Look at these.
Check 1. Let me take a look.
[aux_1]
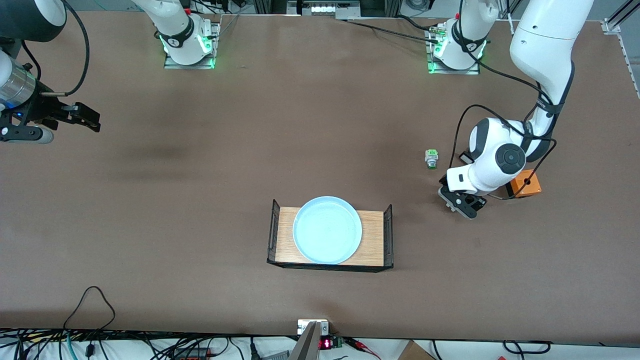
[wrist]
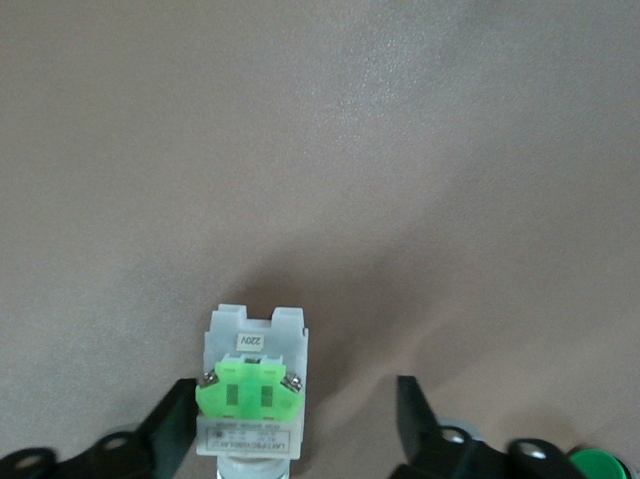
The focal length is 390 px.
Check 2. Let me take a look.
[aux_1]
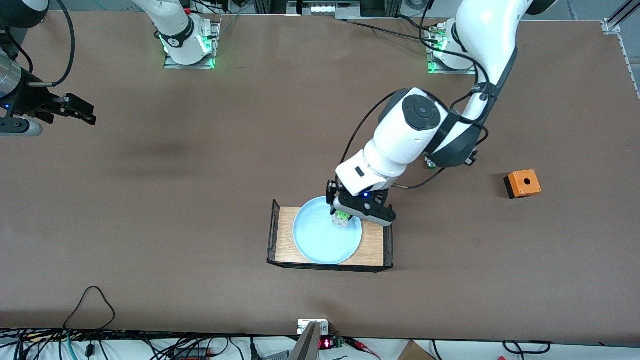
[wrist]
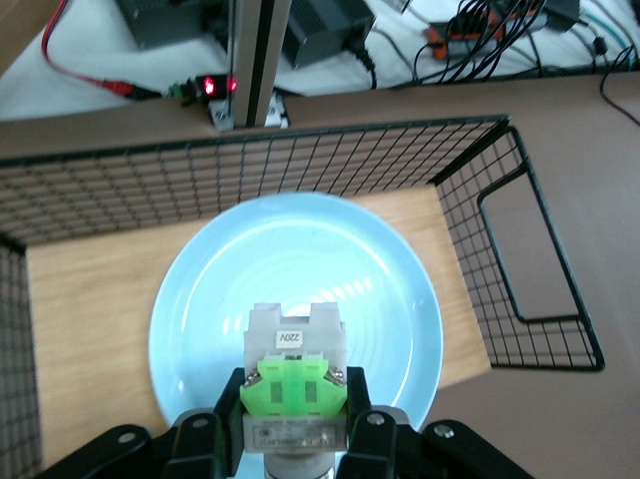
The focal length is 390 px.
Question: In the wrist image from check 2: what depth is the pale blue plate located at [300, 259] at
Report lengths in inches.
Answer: 10.8 inches

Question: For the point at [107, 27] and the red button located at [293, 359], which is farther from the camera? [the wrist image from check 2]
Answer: The point at [107, 27]

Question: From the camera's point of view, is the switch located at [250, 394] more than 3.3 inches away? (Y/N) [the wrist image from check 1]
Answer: Y

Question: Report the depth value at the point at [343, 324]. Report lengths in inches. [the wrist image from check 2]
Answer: 5.7 inches

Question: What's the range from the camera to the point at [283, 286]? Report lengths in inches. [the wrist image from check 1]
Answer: 6.1 inches

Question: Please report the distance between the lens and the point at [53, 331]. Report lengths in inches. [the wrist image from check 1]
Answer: 6.1 inches

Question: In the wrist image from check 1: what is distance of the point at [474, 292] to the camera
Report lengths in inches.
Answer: 6.1 inches

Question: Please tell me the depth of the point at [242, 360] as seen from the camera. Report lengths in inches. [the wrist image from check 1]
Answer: 5.3 inches

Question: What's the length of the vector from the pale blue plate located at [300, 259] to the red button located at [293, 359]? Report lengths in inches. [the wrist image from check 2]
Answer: 5.7 inches

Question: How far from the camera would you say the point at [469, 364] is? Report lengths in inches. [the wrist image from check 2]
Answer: 11.4 inches

